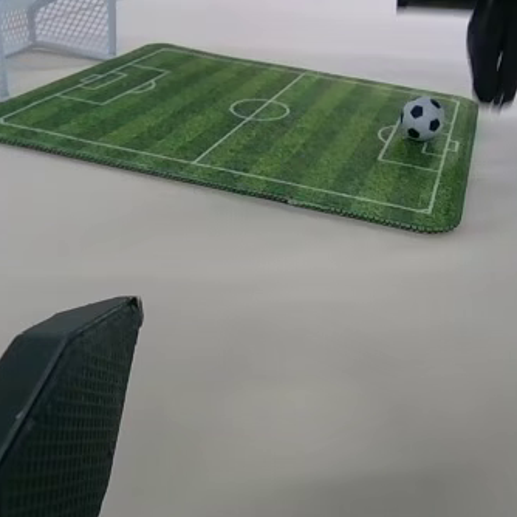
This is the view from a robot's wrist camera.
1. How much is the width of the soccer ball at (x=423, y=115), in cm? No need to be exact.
2 centimeters
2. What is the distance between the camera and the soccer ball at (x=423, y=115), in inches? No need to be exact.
12 inches
